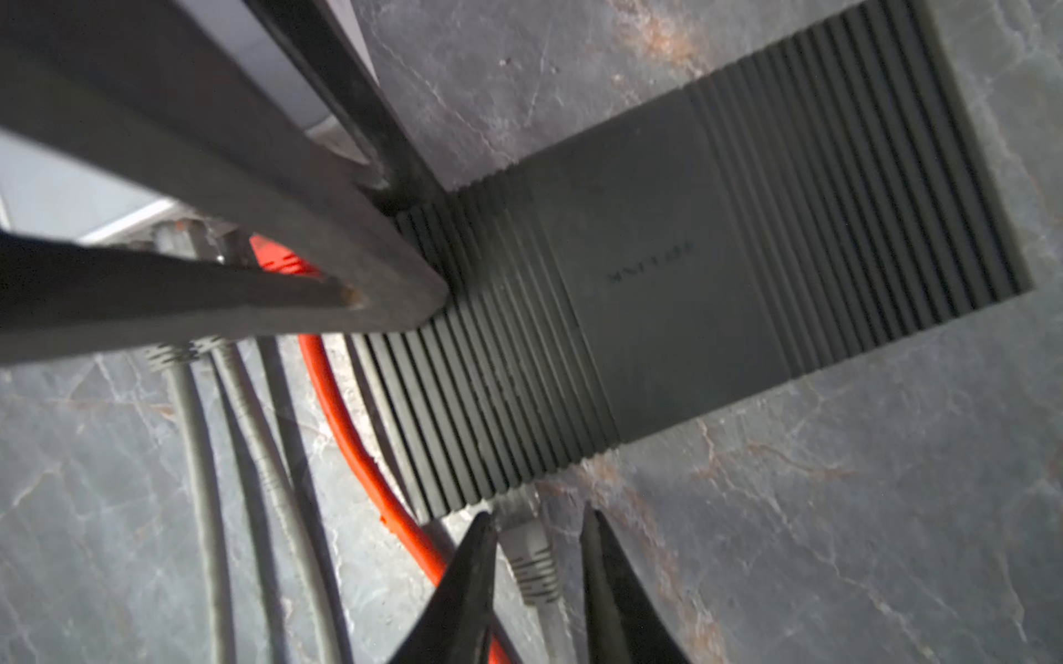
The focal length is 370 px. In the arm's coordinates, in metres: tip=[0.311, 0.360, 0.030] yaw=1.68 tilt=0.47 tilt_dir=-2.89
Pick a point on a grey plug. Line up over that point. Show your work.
Grey plug: at (535, 568)
Spot straight below the gripper: (533, 531)
Gap right in the image ≈ 0.001 m
Gap up in the image ≈ -0.008 m
Image right, in the arm's axes = (cos(yaw), sin(yaw)) = (cos(1.68), sin(1.68)) = (-0.109, 0.994)
Image up, in the arm's axes = (-sin(yaw), cos(yaw)) = (-0.994, -0.109)
Move = gap right · image right + gap up · image up = 0.001 · (-0.109, 0.994) + (-0.008) · (-0.994, -0.109) = (0.008, 0.002) m
Goal = tip + move = (0.311, 0.360) + (0.008, 0.002) = (0.319, 0.362) m
Distance to move = √(0.008² + 0.002²) = 0.008 m
Lined up before moving (within 0.02 m)? 0.008 < 0.02, so yes
